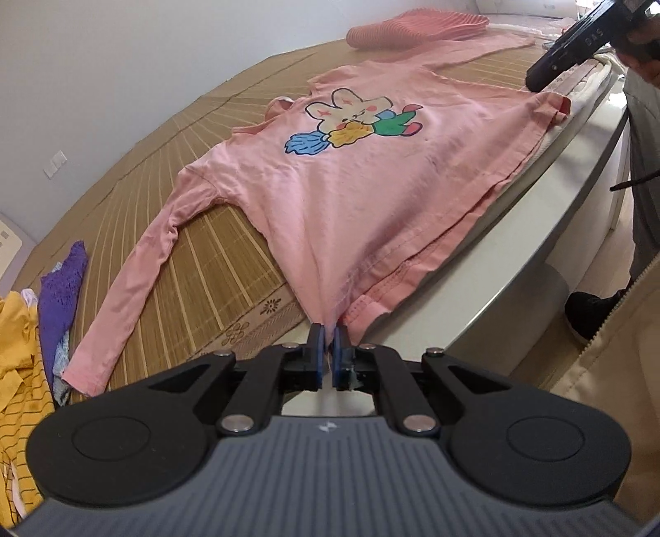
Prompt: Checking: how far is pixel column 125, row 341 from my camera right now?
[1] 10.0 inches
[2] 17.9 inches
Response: [1]

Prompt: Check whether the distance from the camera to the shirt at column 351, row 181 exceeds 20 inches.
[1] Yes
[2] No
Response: [2]

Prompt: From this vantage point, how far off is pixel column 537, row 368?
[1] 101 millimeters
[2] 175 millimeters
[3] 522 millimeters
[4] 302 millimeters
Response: [3]

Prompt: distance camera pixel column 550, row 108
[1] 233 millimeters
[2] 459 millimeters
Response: [1]

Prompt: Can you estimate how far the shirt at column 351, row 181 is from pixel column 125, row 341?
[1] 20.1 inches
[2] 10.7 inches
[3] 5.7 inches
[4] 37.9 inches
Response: [2]

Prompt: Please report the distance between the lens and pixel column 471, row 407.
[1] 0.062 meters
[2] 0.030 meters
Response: [1]

